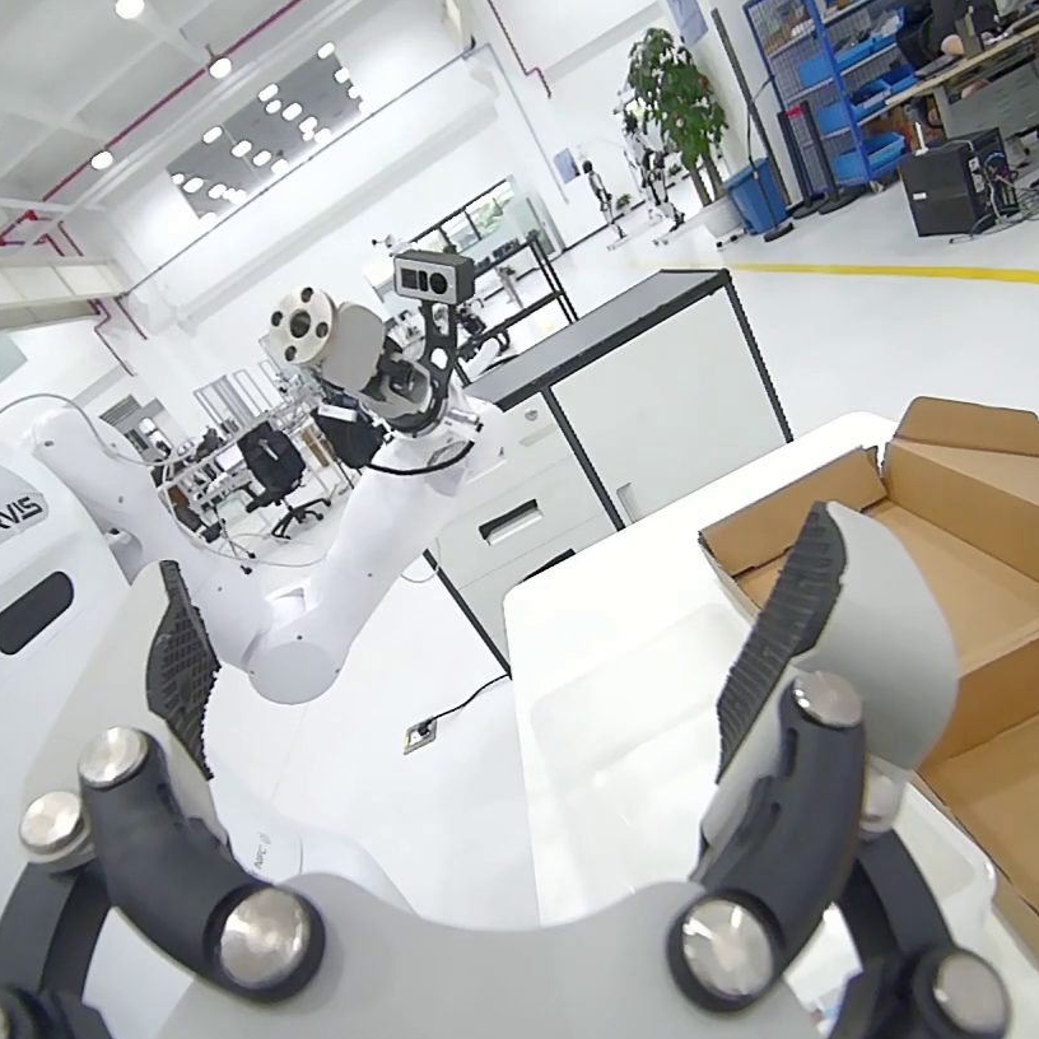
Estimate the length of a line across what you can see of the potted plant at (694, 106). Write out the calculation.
Real span: about 44.2 cm
Edges: (659, 129), (714, 95)
Span in pixels = sqrt((714 - 659)^2 + (129 - 95)^2) = 65 px
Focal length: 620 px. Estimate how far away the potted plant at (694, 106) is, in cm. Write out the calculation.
Distance from the camera = focal length * real span / span in pixels = 620 * 44.2 / 65 = 421.6 cm
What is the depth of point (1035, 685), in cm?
39.4
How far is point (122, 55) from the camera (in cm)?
470.3
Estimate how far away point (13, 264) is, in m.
5.645
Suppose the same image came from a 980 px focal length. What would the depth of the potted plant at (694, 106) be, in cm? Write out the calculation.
Distance from the camera = focal length * real span / span in pixels = 980 * 44.2 / 65 = 666.4 cm
